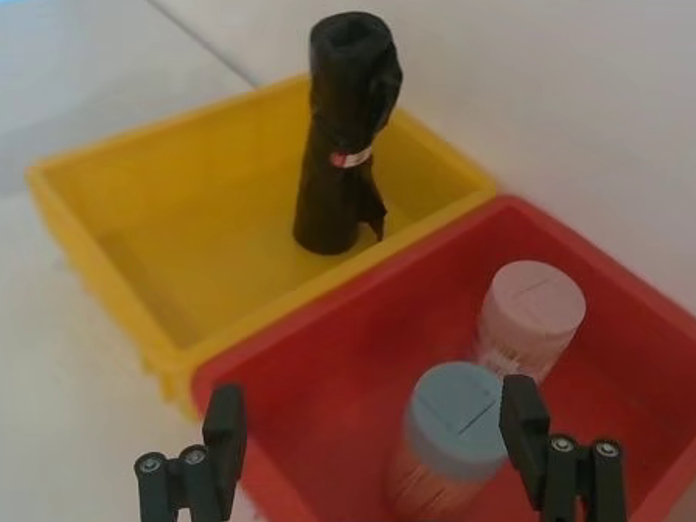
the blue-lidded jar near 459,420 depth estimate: 26 cm
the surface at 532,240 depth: 38 cm
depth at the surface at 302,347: 31 cm
